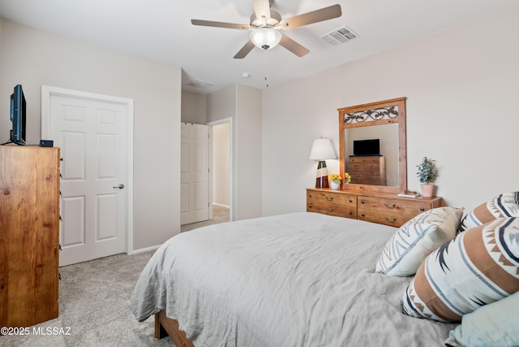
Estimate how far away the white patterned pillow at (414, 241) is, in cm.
110.4
